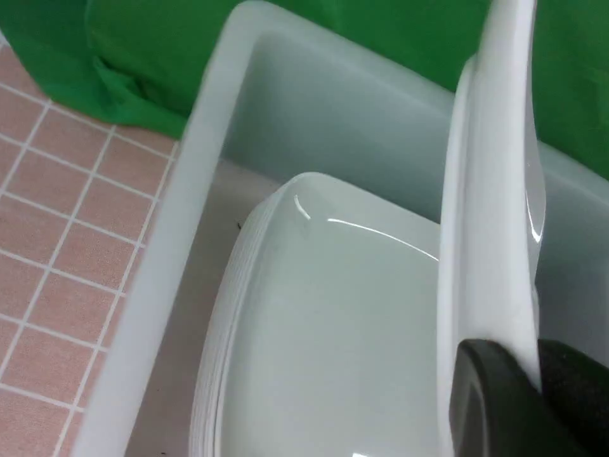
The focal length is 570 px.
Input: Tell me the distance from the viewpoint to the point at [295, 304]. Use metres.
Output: Close to 0.351 m.
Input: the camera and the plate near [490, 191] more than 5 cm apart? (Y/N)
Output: Y
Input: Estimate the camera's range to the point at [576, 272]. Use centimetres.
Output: That's 48.2 cm.
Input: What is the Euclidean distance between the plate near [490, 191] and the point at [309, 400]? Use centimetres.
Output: ~25.5 cm
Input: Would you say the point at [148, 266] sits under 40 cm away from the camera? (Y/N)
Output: Y
